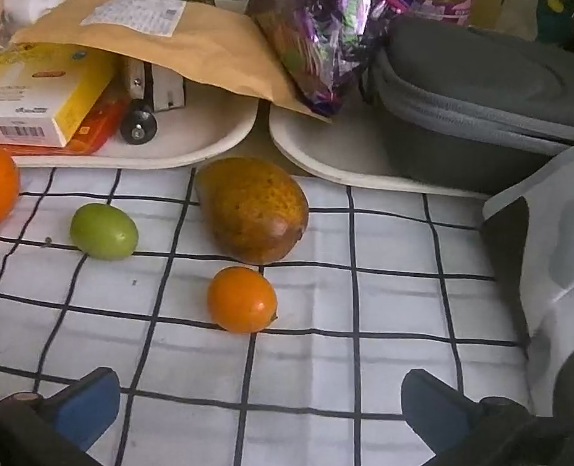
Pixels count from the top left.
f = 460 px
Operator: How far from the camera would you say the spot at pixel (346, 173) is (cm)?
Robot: roughly 25.9cm
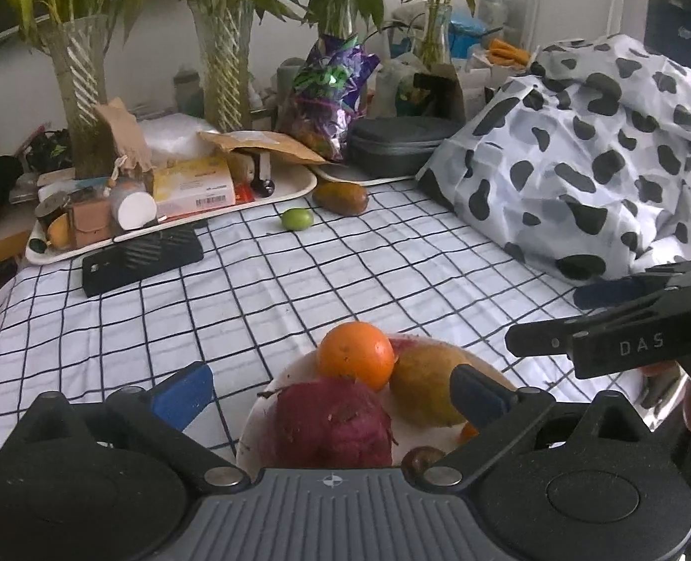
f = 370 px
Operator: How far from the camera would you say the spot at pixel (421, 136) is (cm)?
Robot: roughly 52.0cm
